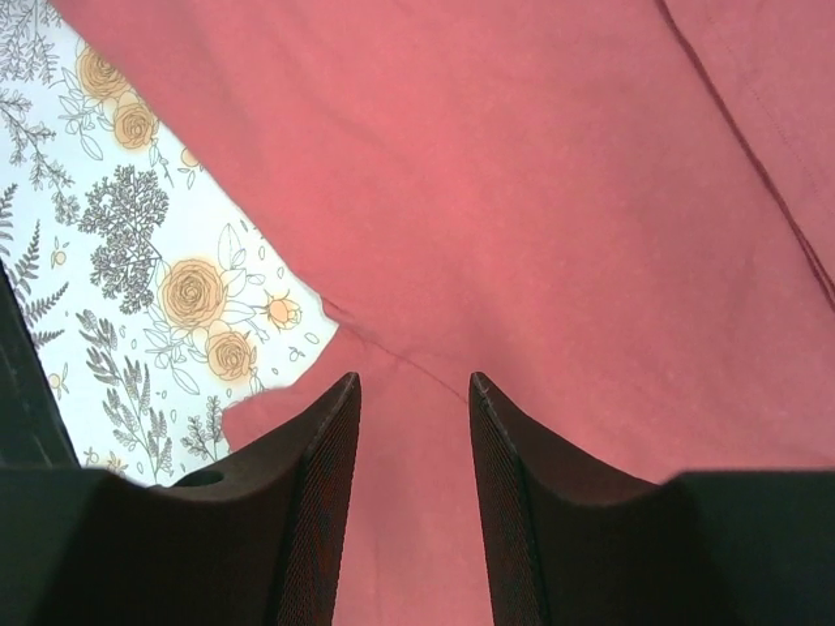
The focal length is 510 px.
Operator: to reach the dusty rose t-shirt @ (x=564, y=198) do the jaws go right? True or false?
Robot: True
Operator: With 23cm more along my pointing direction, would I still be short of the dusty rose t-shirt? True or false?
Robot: False
